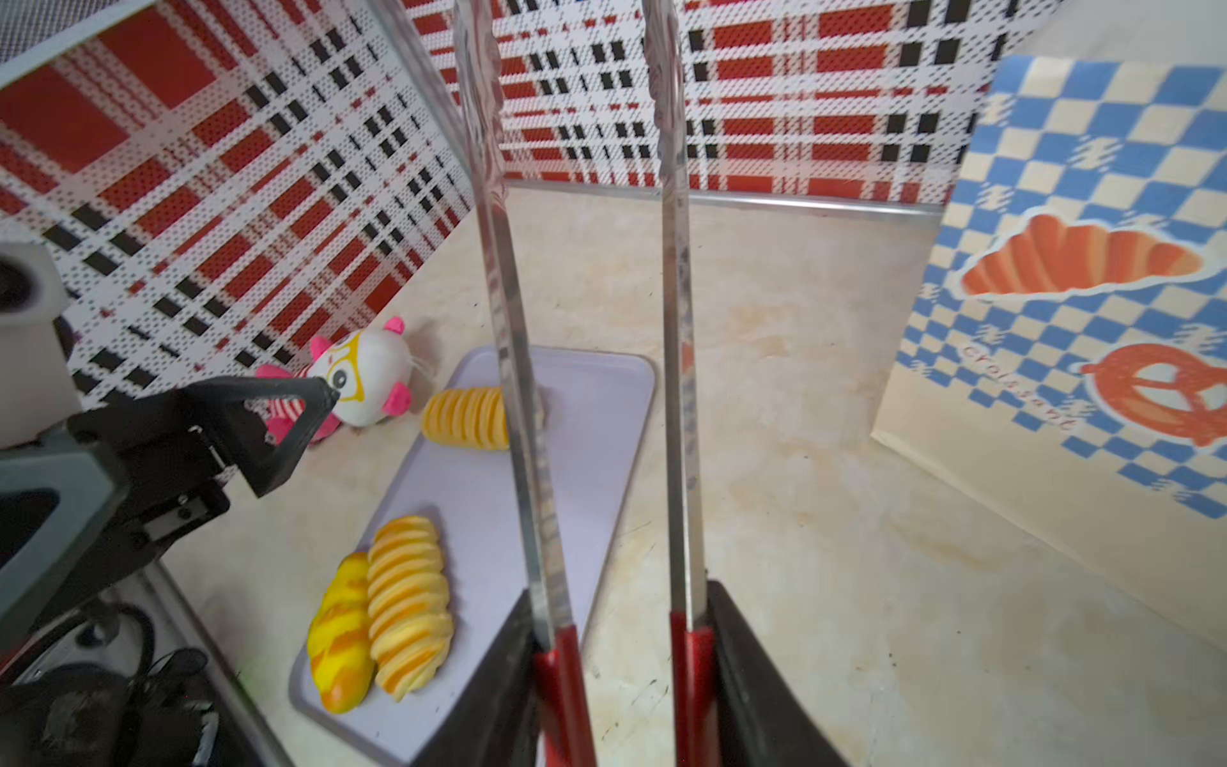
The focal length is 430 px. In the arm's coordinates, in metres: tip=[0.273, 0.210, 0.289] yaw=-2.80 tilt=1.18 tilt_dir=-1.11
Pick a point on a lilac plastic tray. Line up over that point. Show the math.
Lilac plastic tray: at (454, 486)
Where the gripper would land: (617, 620)
Error right in the picture ≈ -0.259 m
Error up in the picture ≈ 0.190 m
Picture right, in the arm's axes = (cos(yaw), sin(yaw)) = (cos(-2.80), sin(-2.80)) = (-0.942, -0.335)
Picture up, in the arm's axes = (-sin(yaw), cos(yaw)) = (0.335, -0.942)
Move = error right × picture right + error up × picture up = -0.259 × (-0.942, -0.335) + 0.190 × (0.335, -0.942) = (0.308, -0.092) m
New position = tip + move = (0.273, 0.210) + (0.308, -0.092) = (0.581, 0.118) m
Length of the move = √(0.308² + (-0.092)²) = 0.321 m
Lined up already (within 0.02 m)? 0.321 ≥ 0.02, so no
